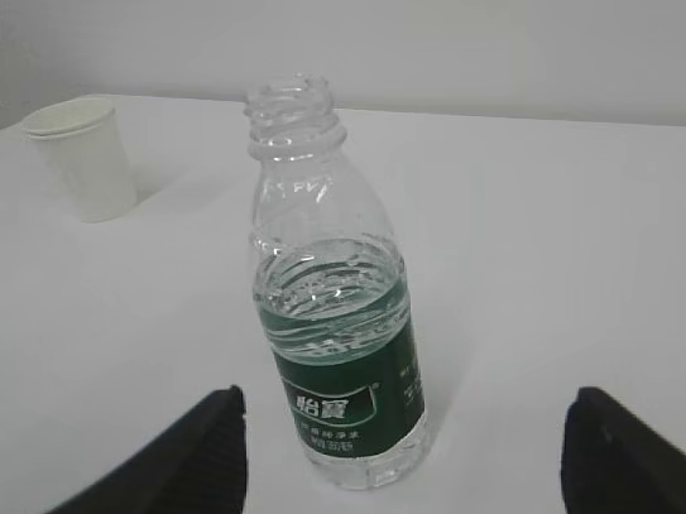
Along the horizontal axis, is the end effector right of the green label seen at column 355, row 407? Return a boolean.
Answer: True
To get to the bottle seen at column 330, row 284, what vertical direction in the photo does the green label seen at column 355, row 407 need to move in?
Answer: Up.
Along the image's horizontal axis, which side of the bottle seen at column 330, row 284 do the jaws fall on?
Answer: Right.
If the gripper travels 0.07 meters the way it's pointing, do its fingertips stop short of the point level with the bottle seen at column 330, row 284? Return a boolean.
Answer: True
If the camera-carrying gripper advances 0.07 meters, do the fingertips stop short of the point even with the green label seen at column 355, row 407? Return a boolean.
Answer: True
